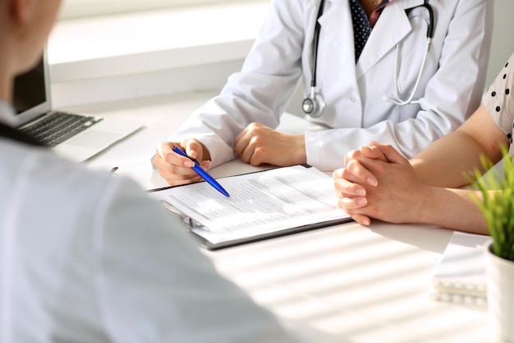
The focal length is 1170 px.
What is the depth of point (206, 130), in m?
2.303
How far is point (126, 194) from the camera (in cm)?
131.5
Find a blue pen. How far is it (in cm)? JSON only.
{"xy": [202, 172], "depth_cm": 207.8}
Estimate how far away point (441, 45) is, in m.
2.369
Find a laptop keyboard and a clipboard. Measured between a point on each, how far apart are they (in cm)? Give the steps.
Laptop keyboard: pixel (59, 127), depth ≈ 249.0 cm
Clipboard: pixel (268, 197), depth ≈ 203.1 cm
Offset in the image plane ≈ 46.1 cm
Depth offset = 249.0 − 203.1 = 45.9 cm
Total distance = √(offset in the image plane² + depth offset²) = √(46.1² + 45.9²) = 65.1 cm
